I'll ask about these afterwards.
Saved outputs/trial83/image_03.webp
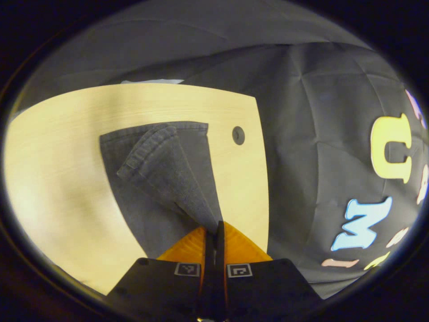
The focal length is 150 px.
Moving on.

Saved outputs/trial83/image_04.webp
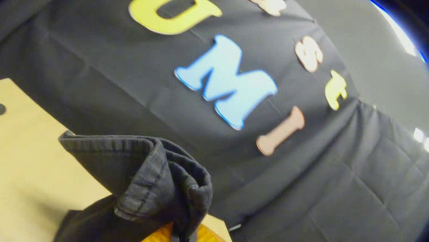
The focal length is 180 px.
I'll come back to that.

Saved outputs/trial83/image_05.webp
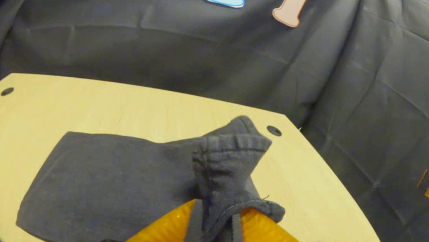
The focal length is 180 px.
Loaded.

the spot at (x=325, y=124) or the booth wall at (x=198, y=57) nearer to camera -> Between the spot at (x=325, y=124) and the booth wall at (x=198, y=57), the one closer to the camera is the booth wall at (x=198, y=57).
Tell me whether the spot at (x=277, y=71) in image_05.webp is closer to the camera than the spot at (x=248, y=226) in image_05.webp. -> nope
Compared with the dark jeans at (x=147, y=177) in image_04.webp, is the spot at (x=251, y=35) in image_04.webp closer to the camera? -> nope
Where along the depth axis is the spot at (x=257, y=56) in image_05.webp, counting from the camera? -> The spot at (x=257, y=56) in image_05.webp sits 0.617 meters from the camera.
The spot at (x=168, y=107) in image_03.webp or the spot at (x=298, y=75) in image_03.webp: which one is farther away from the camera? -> Of the pair the spot at (x=168, y=107) in image_03.webp and the spot at (x=298, y=75) in image_03.webp, the one farther out is the spot at (x=298, y=75) in image_03.webp.
